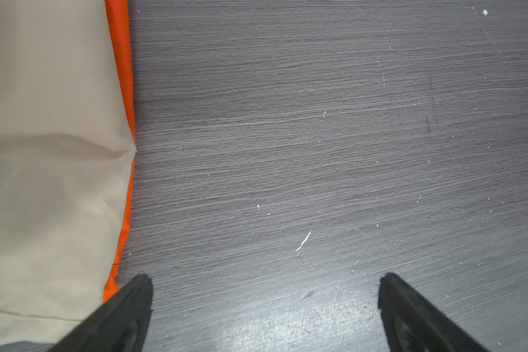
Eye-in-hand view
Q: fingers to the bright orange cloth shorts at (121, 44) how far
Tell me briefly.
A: The bright orange cloth shorts at (121, 44) is located 20.8 cm from the end effector's fingertips.
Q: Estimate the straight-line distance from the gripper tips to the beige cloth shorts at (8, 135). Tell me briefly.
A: Measured from the fingertips, the beige cloth shorts at (8, 135) is 18.5 cm away.
